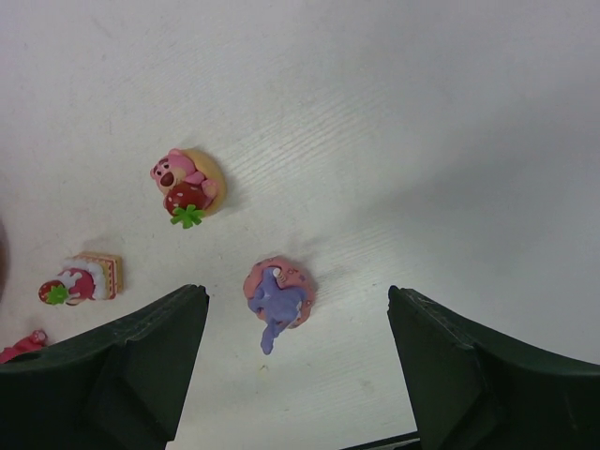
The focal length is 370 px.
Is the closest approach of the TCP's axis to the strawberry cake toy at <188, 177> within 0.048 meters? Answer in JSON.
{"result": false}
